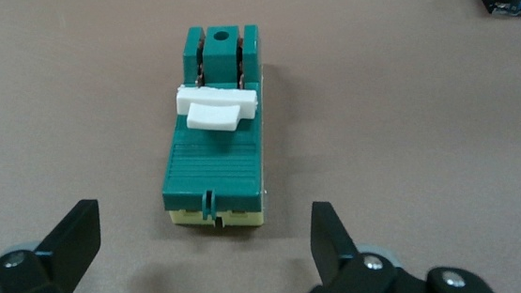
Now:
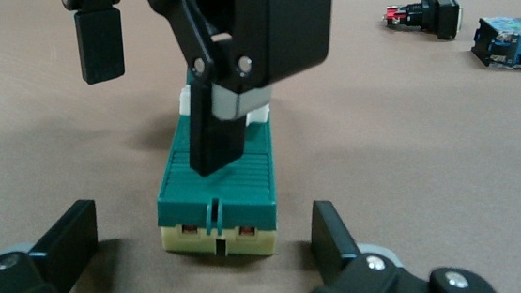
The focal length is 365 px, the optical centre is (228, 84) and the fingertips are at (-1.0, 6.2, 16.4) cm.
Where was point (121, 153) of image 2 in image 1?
[133, 132]
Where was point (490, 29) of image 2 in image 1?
out of view
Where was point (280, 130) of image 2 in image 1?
[273, 100]
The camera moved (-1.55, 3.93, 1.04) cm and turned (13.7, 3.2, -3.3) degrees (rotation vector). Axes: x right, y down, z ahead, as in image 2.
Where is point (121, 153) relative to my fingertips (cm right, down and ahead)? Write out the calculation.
Same point in image 1: (133, 132)
Lens distortion: small
Corrected for the turn = (133, 132) rotated by (-13.7, -3.2, 3.3) degrees = (99, 220)
Parallax in y = 220 - 153 = 67 px
Pixels from centre = 220 - 84 = 136 px
Depth = (focal length * move down - pixels from centre * move ahead) / parallax = (365 * 3.93 - 136 * 1.04) / 67 = (1434.45 - 141.44) / 67 = 1293.01 / 67 = 19.3 cm
Right of the camera = (x - centre x) * depth / focal length = (121 - 228) * 19.3 / 365 = -5.7 cm
Down from the camera = (y - centre y) * depth / focal length = (153 - 84) * 19.3 / 365 = 3.6 cm
Offset = (right, down, depth) - fingertips = (-5.7, 3.6, 19.3) - (-1.0, 6.2, 16.4) = (-4.7, -2.6, 2.9) cm
Is that point where the fingertips would close? no
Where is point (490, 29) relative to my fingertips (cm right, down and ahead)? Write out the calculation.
Same point in image 1: out of view, so can't triangulate
Depth by eye: about 28.2 cm
Right of the camera: about 20.5 cm
Down from the camera: about -4.3 cm
Offset = (right, down, depth) - fingertips = (20.5, -4.3, 28.2) - (-1.0, 6.2, 16.4) = (21.5, -10.5, 11.8) cm
Is that point where the fingertips would close? no
